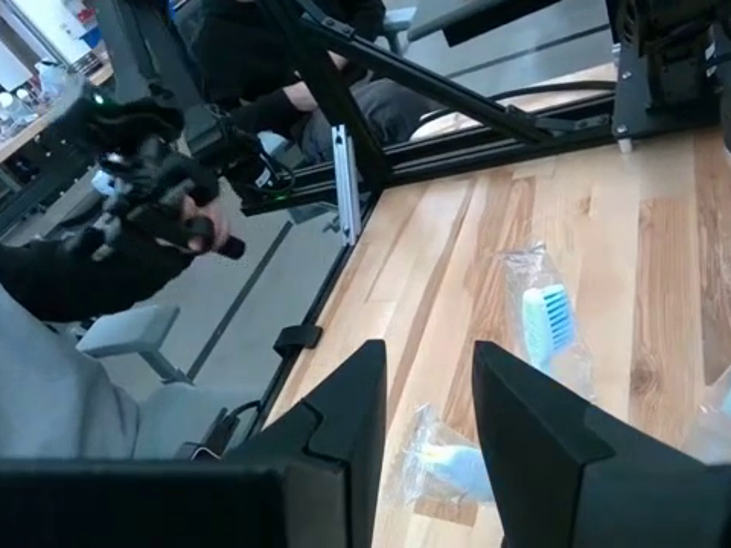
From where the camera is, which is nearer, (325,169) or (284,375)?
(284,375)

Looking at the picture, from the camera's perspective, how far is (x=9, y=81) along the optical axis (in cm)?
276.0

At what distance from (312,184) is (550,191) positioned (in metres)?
0.371

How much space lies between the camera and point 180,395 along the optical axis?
3.113ft

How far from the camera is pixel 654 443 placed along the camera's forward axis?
60 millimetres

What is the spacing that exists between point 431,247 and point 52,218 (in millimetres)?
3597

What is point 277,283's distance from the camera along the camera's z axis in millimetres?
2292

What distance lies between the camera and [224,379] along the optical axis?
1.990m

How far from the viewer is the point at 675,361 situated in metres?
0.326

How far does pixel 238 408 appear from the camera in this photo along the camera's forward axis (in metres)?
0.483

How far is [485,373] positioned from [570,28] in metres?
2.908

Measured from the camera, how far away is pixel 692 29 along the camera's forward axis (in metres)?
0.419

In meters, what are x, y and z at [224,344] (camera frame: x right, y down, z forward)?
(-0.610, 0.307, 2.166)

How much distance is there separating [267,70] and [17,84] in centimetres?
218.2

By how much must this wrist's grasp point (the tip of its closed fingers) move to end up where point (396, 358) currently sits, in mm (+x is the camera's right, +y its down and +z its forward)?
(15, 59, 348)

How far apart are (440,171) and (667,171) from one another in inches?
10.28

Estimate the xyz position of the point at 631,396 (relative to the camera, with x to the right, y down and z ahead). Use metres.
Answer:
(0.180, 0.083, 0.326)

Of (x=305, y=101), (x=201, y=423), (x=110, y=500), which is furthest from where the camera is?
(x=305, y=101)

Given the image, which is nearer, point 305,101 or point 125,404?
point 125,404

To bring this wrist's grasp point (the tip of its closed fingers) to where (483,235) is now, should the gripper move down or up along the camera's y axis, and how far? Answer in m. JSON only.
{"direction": "up", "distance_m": 0.060}

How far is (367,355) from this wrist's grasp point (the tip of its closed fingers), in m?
0.020

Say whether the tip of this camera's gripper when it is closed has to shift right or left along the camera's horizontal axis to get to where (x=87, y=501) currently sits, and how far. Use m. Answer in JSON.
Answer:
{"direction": "left", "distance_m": 0.034}

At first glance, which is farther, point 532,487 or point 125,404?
point 125,404

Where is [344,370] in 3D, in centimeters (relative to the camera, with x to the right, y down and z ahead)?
(-0.4, 1.7, 8.8)

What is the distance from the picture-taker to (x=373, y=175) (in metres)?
0.667

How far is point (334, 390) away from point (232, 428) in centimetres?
42.7

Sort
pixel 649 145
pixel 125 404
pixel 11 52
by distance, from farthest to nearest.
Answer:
1. pixel 11 52
2. pixel 125 404
3. pixel 649 145
